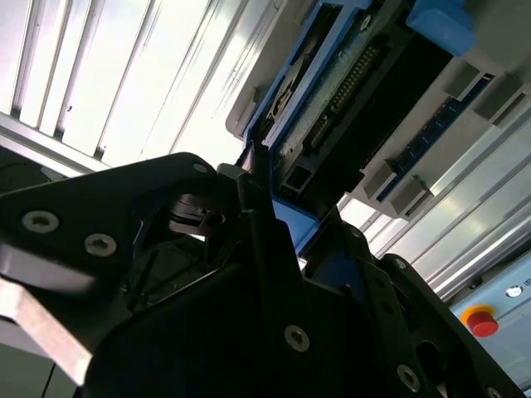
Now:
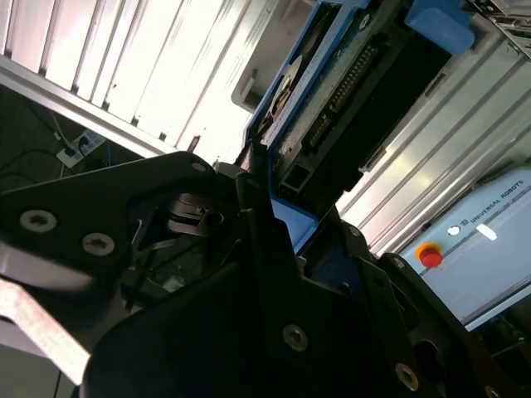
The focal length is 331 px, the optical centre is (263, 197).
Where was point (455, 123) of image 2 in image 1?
[523, 157]
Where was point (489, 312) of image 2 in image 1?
out of view
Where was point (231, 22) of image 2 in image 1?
[225, 21]
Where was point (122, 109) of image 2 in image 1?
[81, 139]
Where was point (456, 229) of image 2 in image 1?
[517, 289]
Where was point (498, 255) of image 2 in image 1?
out of view
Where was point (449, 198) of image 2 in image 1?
[505, 248]
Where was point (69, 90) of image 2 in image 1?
[8, 115]
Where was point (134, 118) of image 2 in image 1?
[98, 149]
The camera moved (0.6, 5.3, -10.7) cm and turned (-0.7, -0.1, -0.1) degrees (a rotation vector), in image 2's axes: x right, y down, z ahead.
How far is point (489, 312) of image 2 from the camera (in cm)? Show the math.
Match in image 1: out of view, so can't triangulate
Estimated depth ≈ 55.6 cm
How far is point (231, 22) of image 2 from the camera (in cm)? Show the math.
Match in image 1: (225, 21)
Lens distortion: small
With the camera's turn undone = (225, 21) rotated by (0.7, 0.1, 0.1) degrees = (226, 16)
Shift in y = 16 - 22 = -6 px, too small to triangulate
Estimated depth ≈ 36.9 cm
